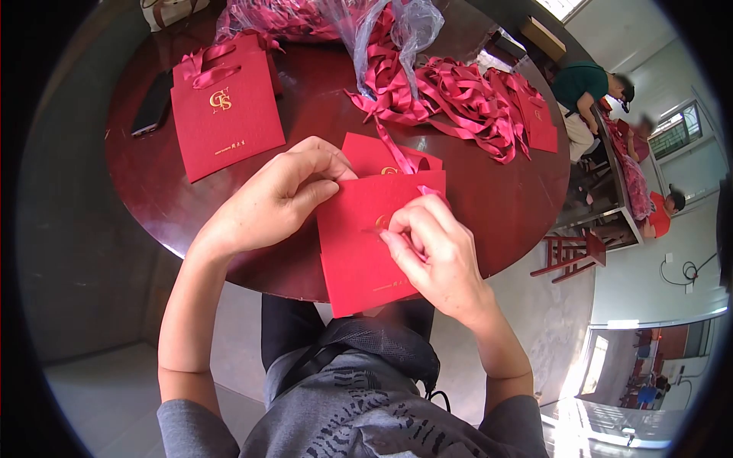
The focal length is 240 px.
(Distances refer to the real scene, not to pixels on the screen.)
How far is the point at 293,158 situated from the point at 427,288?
0.153 meters

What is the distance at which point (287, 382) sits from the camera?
1.049ft

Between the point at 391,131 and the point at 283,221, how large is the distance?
241 mm

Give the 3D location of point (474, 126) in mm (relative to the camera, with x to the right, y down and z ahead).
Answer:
(172, -186, 359)

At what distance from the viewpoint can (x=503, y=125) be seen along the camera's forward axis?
380 millimetres

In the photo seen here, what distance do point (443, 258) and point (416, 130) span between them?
23.8 cm

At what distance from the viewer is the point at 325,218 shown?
8.21 inches

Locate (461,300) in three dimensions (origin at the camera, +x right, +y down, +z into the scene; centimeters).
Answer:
(7.5, 6.1, 19.4)

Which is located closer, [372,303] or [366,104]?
[372,303]

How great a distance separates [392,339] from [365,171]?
29.5 centimetres

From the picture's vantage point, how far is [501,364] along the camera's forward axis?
246 millimetres

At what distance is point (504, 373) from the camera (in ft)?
0.822

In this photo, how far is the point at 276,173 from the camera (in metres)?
0.147

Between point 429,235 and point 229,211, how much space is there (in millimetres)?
152

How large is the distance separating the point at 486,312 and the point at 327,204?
0.185 meters

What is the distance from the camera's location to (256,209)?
0.141 m

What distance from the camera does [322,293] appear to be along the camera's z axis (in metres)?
0.250

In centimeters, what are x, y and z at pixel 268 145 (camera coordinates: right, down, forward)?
(-13.5, -10.9, 25.9)

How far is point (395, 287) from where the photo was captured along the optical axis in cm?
25.5
